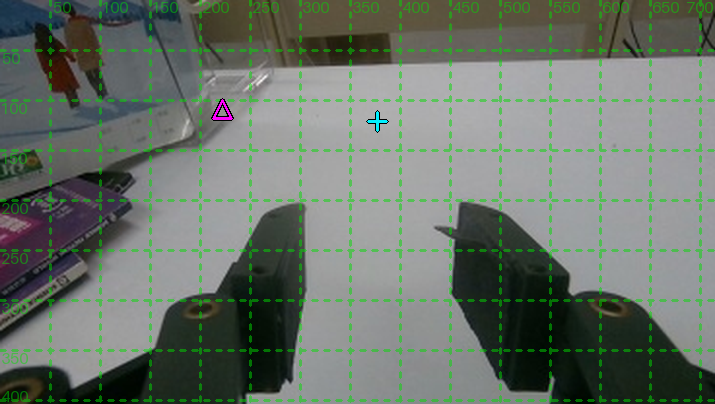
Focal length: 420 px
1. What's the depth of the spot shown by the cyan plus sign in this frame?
33.7 cm
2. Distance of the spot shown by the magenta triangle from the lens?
37.5 cm
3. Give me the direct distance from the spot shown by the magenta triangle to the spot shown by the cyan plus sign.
14.3 cm
